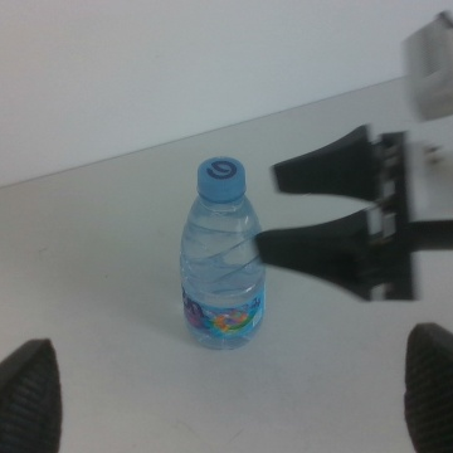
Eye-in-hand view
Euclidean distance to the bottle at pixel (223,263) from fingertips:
11.3 inches
